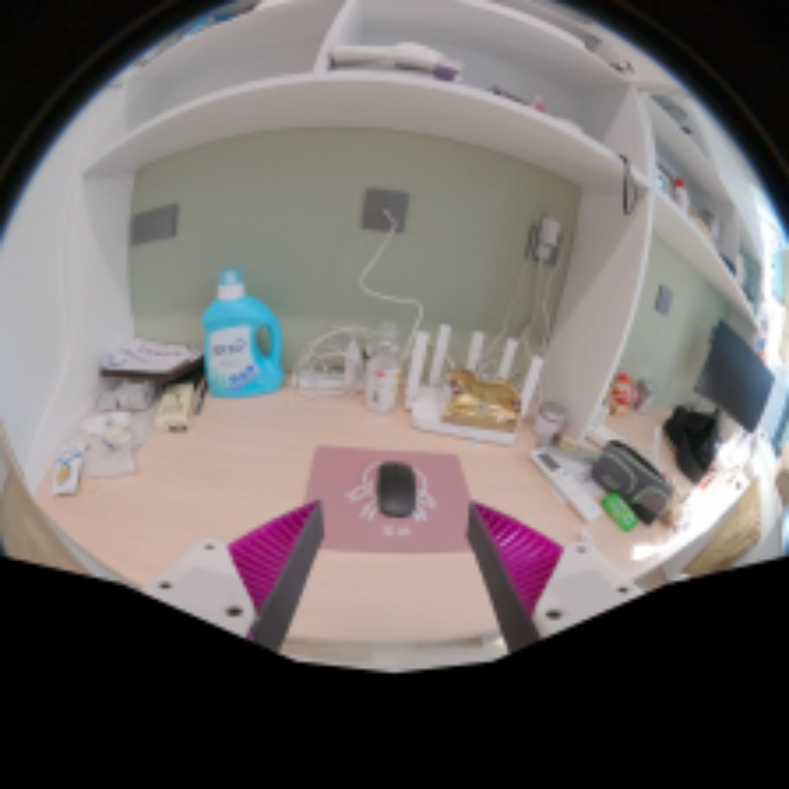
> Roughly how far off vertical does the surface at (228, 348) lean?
3°
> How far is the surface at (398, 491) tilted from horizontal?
6°
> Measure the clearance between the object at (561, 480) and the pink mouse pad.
16 centimeters
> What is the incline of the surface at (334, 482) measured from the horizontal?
0°
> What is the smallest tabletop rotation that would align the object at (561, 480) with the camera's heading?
28°
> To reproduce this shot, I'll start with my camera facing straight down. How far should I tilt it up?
59°
